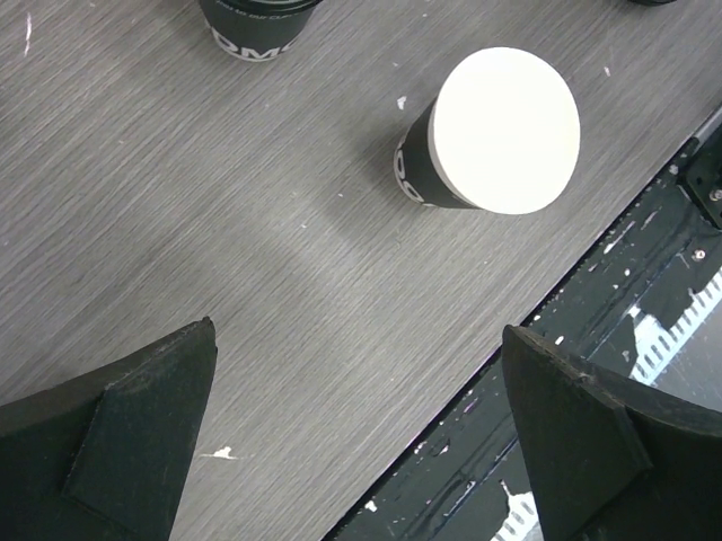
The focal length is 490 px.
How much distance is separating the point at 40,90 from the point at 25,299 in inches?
5.08

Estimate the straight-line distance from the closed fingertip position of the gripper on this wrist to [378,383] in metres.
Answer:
0.223

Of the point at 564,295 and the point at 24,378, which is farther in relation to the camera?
the point at 564,295

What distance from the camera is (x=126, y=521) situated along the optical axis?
9.5cm

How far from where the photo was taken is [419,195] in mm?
326

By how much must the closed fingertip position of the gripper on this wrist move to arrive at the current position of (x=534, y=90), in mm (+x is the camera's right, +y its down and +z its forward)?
(95, -116, 112)

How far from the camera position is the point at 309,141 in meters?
0.342

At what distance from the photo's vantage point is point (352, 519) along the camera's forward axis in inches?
14.21

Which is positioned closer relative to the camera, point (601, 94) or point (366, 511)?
point (366, 511)

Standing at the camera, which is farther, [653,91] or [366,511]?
[653,91]

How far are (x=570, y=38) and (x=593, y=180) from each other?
11.6 centimetres

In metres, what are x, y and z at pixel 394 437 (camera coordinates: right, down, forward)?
(0.025, 0.126, 0.366)

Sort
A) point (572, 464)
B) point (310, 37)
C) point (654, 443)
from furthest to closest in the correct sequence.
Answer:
point (310, 37)
point (572, 464)
point (654, 443)

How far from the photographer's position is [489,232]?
380 mm

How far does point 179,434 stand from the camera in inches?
4.79

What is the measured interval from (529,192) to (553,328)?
0.174 m

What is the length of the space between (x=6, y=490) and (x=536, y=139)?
0.868 ft

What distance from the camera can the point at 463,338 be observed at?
14.86 inches

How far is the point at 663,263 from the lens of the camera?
42.2cm

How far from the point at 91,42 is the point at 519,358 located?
1.053ft

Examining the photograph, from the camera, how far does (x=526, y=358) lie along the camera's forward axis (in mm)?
127

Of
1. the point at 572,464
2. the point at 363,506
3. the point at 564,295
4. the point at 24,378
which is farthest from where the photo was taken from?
the point at 564,295

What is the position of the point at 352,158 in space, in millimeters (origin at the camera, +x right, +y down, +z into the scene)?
(-6, -80, 350)

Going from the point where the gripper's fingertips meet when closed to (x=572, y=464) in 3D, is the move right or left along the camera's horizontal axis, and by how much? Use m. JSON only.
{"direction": "right", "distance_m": 0.045}

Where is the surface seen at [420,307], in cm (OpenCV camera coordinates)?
(4.5, 2.8, 36.8)

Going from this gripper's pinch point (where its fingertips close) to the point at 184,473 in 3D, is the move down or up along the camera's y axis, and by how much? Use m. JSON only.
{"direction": "down", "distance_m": 0.034}

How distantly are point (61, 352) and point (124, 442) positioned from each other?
0.258 m
